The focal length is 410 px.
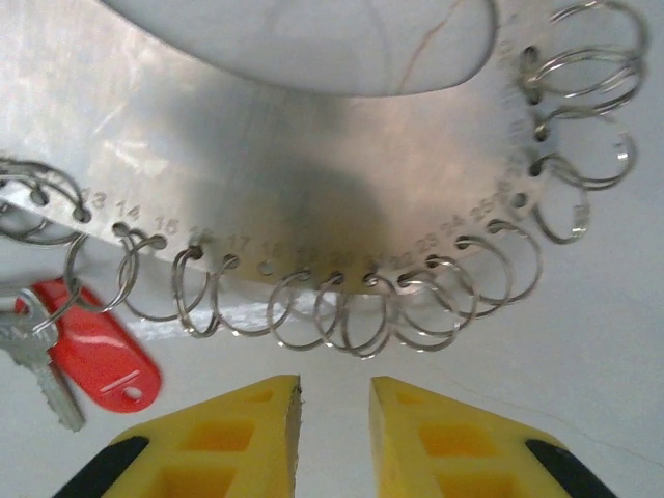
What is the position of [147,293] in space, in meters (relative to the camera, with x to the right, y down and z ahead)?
(-0.050, 0.012, 0.111)

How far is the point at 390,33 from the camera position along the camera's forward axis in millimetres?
92

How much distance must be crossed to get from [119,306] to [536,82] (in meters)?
0.123

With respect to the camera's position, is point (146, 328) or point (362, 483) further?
point (362, 483)

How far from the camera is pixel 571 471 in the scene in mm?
56

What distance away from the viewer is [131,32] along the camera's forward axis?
0.290ft

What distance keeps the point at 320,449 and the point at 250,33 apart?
0.412 ft

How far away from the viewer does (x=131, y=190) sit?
3.96 inches

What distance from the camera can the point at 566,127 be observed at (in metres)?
0.103

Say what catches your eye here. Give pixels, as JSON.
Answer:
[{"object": "keyring", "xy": [294, 276]}]

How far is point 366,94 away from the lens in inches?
3.81

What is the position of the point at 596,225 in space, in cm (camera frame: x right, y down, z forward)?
(7.5, -0.7, 11.4)

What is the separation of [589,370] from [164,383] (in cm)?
13.7

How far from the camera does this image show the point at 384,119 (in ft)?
0.326

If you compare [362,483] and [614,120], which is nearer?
[614,120]

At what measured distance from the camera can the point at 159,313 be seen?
0.114 meters

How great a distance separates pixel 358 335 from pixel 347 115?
63 millimetres

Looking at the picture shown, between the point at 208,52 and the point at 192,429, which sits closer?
the point at 192,429
